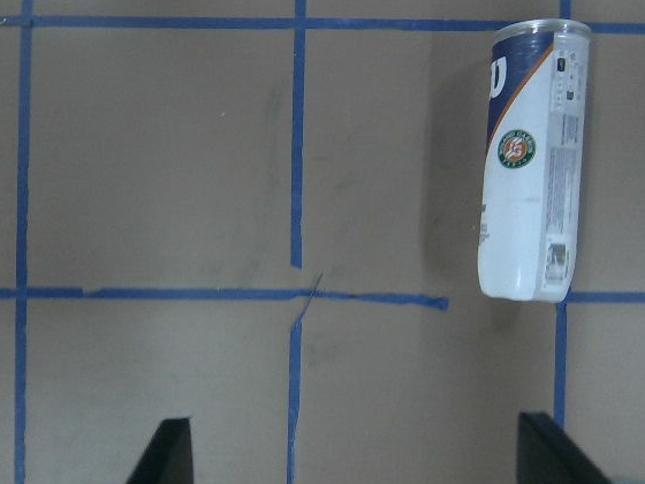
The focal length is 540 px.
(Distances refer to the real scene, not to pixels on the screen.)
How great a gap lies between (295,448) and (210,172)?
258 mm

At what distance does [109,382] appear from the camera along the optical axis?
473 millimetres

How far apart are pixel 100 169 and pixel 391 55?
0.274 meters

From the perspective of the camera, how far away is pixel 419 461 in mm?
485

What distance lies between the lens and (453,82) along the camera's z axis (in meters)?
0.473

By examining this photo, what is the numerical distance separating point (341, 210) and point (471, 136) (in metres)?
0.133

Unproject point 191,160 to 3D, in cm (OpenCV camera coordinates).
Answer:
(-11.5, -7.2, 46.7)

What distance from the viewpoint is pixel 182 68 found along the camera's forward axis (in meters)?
0.464

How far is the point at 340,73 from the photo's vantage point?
18.45 inches

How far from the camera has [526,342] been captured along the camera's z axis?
484 mm

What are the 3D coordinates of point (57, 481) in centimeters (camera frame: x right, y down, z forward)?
(-23.8, 21.4, 47.5)

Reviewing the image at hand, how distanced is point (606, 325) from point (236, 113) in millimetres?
380

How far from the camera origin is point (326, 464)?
0.482 m

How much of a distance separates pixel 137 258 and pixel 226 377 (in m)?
0.131

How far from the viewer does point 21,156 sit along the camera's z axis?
1.517 feet

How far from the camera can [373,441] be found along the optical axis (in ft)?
1.584

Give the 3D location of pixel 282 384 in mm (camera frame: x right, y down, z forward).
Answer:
(-35, 127, 478)

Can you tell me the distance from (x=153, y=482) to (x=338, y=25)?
430 millimetres
